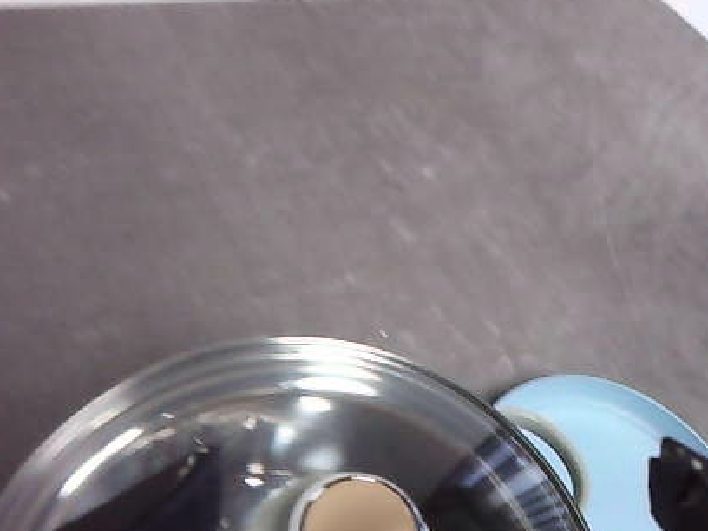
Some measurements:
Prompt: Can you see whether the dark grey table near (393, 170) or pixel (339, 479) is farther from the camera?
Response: The dark grey table near (393, 170).

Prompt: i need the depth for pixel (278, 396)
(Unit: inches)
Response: 14.6 inches.

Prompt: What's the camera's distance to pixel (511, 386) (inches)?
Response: 22.2 inches.

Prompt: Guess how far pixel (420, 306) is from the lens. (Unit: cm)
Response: 59.8 centimetres.

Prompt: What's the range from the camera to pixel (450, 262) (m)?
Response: 0.639 metres.

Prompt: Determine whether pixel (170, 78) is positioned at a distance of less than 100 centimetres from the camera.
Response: Yes.

